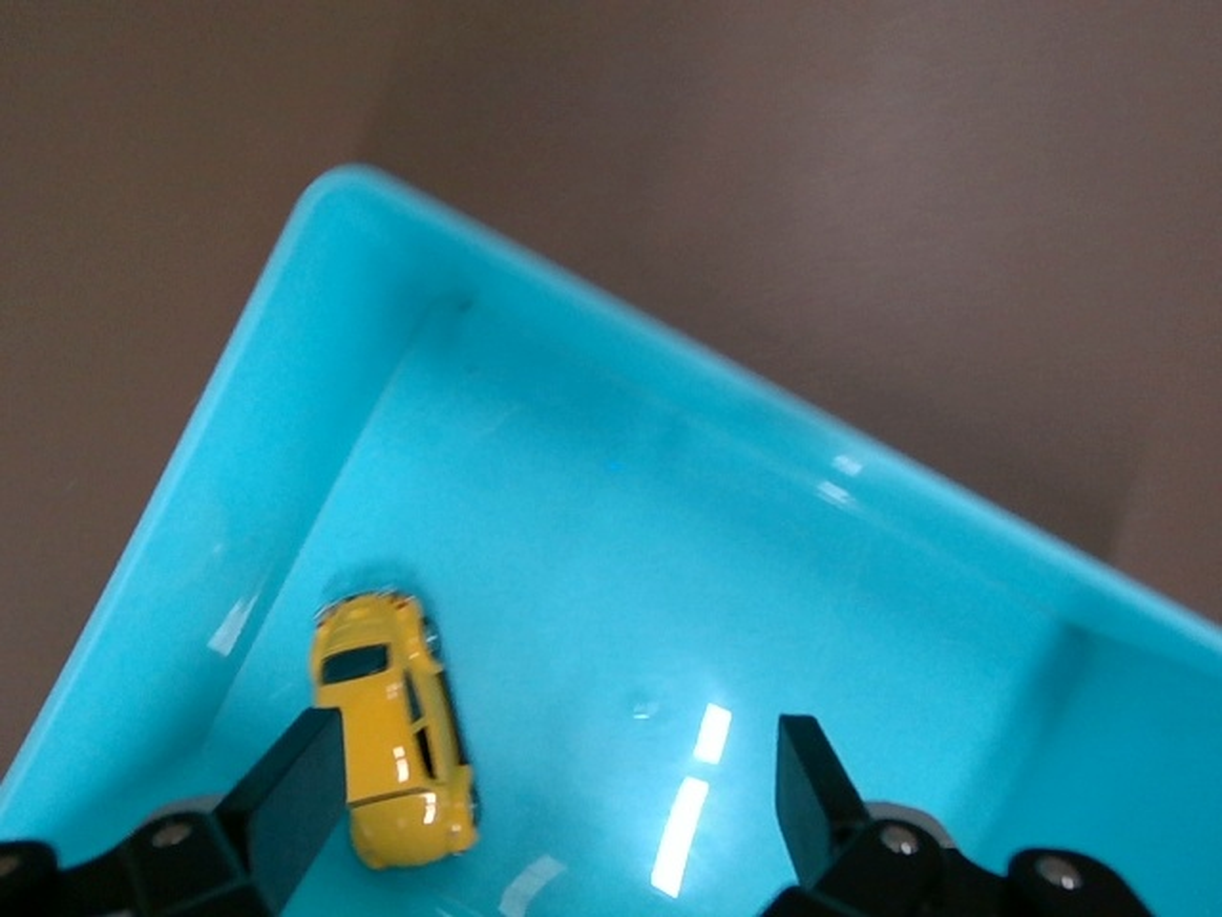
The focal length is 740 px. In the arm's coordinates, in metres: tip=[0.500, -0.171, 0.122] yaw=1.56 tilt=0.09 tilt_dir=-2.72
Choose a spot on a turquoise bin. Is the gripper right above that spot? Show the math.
Turquoise bin: pixel (646, 545)
Spot straight below the gripper: (599, 599)
Error right in the image ≈ 0.020 m
Error up in the image ≈ 0.021 m
Image right, in the arm's axes = (cos(yaw), sin(yaw)) = (cos(1.56), sin(1.56)) = (0.011, 1.000)
Image up, in the arm's axes = (-sin(yaw), cos(yaw)) = (-1.000, 0.011)
Move = error right × image right + error up × image up = 0.020 × (0.011, 1.000) + 0.021 × (-1.000, 0.011) = (-0.021, 0.020) m
Goal = tip + move = (0.500, -0.171) + (-0.021, 0.020) = (0.479, -0.151) m
Length of the move = √((-0.021)² + 0.020²) = 0.029 m
Lined up (within 0.02 m)? 0.029 ≥ 0.02, so no
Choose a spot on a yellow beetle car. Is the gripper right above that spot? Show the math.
Yellow beetle car: pixel (375, 660)
Spot straight below the gripper: (599, 599)
Error right in the image ≈ -0.081 m
Error up in the image ≈ -0.016 m
Image right, in the arm's axes = (cos(yaw), sin(yaw)) = (cos(1.56), sin(1.56)) = (0.011, 1.000)
Image up, in the arm's axes = (-sin(yaw), cos(yaw)) = (-1.000, 0.011)
Move = error right × image right + error up × image up = -0.081 × (0.011, 1.000) + (-0.016) × (-1.000, 0.011) = (0.015, -0.081) m
Goal = tip + move = (0.500, -0.171) + (0.015, -0.081) = (0.515, -0.252) m
Length of the move = √(0.015² + (-0.081)²) = 0.082 m
Lined up (within 0.02 m)? 0.082 ≥ 0.02, so no
